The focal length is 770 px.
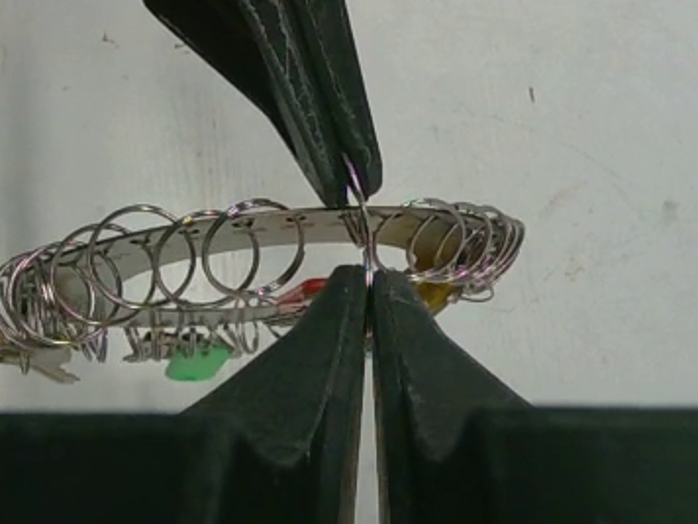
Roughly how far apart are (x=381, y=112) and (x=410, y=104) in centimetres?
2.2

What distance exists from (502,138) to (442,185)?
0.061 m

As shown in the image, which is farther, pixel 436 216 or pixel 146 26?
pixel 146 26

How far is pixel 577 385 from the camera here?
0.481 meters

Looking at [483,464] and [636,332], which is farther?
[636,332]

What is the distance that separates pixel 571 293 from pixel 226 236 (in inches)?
14.11

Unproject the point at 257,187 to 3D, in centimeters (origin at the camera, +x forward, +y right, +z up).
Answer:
(45.0, -5.3, 4.4)

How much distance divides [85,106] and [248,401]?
0.385m

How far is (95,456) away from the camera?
3.4 cm

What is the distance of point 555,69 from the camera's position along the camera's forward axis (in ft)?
1.772

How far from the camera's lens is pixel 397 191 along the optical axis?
0.477m

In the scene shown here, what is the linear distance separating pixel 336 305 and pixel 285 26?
0.055 meters

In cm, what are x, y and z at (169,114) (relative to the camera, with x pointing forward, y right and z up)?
(44.5, -10.3, 8.5)

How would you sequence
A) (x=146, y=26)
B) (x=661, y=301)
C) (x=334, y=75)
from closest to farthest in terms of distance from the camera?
(x=334, y=75) → (x=146, y=26) → (x=661, y=301)

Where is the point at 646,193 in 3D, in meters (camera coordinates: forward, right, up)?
(0.537, 0.211, 0.049)

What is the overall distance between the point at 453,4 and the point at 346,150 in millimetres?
412

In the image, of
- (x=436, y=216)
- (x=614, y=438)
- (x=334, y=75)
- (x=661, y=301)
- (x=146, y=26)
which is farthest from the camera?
(x=661, y=301)

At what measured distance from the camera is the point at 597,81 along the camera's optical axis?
54.9 cm

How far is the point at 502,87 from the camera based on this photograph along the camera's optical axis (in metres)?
0.522

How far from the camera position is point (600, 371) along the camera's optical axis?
489mm

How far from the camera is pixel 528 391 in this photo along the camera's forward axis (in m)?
0.471

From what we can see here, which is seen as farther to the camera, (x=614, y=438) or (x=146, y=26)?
(x=146, y=26)

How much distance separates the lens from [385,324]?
11.8 centimetres
